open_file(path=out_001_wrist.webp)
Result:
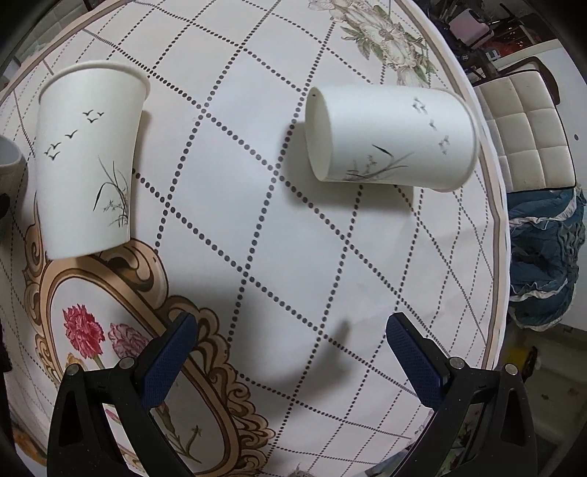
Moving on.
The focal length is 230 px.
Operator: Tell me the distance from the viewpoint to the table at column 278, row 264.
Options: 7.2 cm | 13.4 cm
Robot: 13.4 cm
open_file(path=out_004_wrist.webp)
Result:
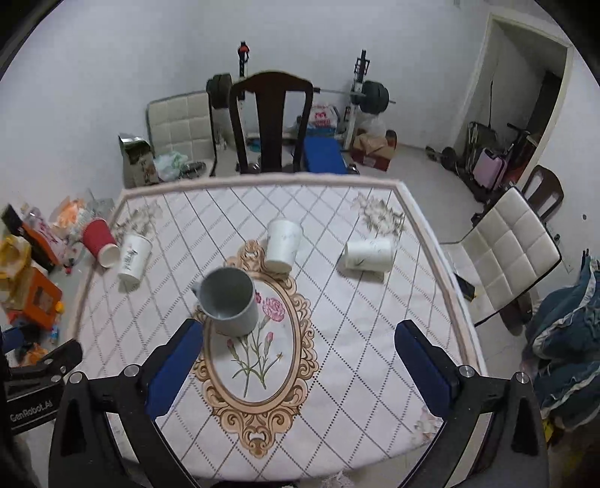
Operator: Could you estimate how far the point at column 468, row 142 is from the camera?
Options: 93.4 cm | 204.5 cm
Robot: 204.5 cm
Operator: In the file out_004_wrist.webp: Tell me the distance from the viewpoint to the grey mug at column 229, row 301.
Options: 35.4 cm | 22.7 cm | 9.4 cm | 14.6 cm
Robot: 35.4 cm
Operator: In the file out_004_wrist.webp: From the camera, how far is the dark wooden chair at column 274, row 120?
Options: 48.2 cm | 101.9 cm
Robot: 101.9 cm
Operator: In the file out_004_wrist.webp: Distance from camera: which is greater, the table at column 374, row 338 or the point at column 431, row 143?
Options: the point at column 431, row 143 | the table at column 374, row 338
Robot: the point at column 431, row 143
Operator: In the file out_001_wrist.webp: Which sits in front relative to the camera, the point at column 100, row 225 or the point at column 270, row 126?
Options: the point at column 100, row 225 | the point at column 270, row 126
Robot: the point at column 100, row 225
